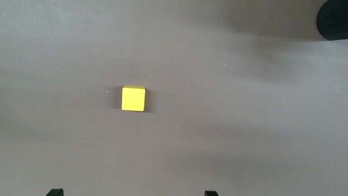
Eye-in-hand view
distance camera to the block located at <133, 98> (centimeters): 52.7
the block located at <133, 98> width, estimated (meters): 0.052
